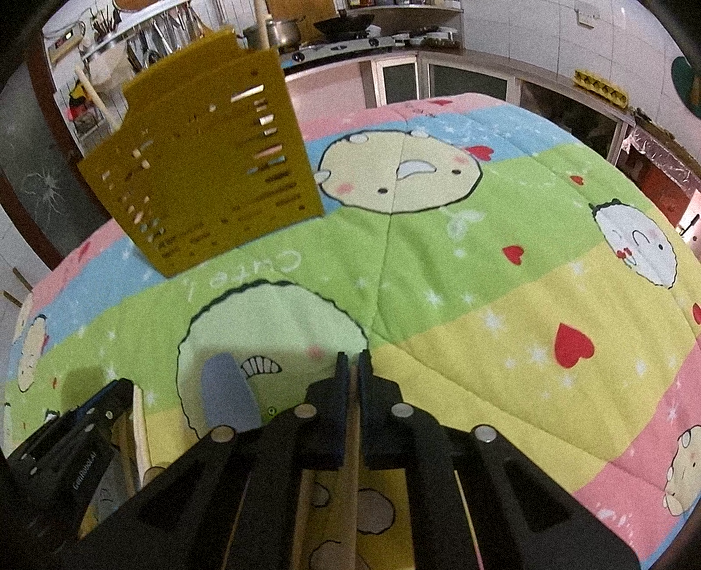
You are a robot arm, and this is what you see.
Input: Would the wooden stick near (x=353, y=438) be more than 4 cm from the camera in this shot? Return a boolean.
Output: true
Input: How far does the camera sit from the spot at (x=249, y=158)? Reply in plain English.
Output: The depth is 15.0 cm.
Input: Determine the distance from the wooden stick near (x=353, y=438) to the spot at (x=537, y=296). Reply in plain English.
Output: That's roughly 11.9 cm.
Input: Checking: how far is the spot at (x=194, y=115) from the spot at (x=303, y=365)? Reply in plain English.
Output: Around 15.5 cm.
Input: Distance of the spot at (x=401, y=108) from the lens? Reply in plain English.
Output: Close to 29.3 cm.
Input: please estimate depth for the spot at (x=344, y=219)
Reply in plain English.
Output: Its depth is about 18.9 cm.
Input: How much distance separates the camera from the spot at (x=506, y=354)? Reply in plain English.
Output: Maybe 11.2 cm.
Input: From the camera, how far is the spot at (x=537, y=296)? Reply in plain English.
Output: Roughly 12.3 cm.
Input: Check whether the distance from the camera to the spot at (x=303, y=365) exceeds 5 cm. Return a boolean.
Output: true
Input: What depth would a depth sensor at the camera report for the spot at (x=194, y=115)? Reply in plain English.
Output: It's 11.4 cm away.
